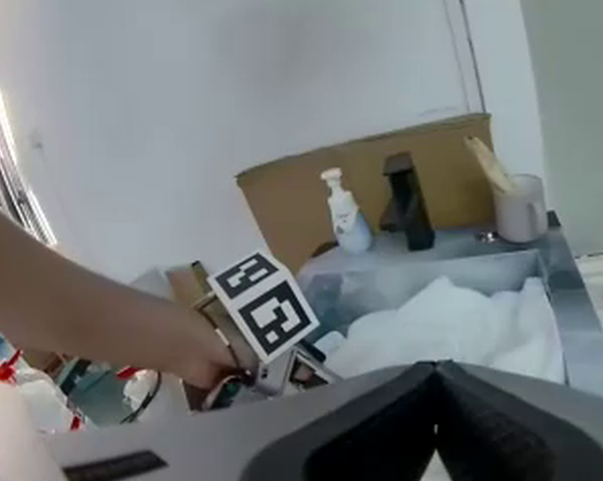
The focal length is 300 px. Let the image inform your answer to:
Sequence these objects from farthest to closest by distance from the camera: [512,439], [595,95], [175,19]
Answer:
[175,19], [595,95], [512,439]

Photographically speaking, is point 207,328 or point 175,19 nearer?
point 207,328

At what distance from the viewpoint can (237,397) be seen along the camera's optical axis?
300 mm

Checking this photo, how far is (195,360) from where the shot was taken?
0.942 ft

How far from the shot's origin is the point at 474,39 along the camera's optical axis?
0.38m

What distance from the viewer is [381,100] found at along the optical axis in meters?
0.54

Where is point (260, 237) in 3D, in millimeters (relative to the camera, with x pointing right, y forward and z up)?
(-113, 879, 8)

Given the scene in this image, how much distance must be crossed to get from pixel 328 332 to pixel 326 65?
524 millimetres

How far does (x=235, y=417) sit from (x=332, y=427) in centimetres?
2.7

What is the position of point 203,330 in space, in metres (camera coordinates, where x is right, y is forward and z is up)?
(-0.092, 0.295, -0.081)

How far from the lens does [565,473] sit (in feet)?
0.12

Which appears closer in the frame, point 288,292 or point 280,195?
point 288,292

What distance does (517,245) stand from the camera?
1.293ft

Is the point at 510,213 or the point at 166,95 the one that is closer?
the point at 510,213

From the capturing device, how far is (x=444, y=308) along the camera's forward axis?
441 mm

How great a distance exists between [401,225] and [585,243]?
2.197 feet

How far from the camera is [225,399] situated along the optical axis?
300 mm

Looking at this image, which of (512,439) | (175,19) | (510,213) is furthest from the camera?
(175,19)

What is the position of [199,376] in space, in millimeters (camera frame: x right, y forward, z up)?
(-100, 293, -124)

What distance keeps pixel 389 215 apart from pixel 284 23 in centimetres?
45.6

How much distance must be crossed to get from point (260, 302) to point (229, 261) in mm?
744

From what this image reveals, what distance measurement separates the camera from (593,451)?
0.119ft

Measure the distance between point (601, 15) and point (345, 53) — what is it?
59.4cm
